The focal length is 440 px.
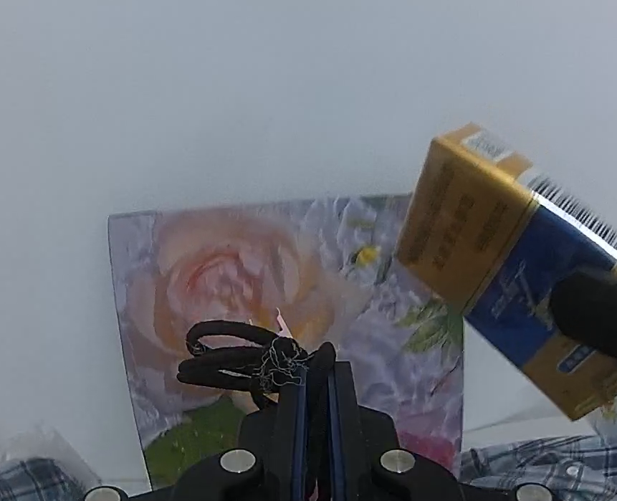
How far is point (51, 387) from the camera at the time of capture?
37.6 centimetres

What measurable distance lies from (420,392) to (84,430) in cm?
34.4

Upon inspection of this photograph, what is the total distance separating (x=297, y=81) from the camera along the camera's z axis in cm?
35.0

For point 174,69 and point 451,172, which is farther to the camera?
point 174,69

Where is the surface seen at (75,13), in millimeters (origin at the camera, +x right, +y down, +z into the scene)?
(-202, -205, 302)

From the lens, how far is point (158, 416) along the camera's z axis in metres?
0.35

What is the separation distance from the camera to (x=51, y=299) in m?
0.36

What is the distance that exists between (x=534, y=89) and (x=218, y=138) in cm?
31.5

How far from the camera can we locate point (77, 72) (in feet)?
1.04

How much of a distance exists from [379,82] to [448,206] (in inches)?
11.16

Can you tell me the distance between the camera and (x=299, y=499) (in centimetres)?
7.1

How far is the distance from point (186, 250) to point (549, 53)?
409 mm

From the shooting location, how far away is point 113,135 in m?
0.34

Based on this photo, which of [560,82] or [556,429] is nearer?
[560,82]

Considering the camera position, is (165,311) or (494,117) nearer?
(165,311)

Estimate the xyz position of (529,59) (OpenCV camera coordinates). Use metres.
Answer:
(0.223, -0.195, 0.376)

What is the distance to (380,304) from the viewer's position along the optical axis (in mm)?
365
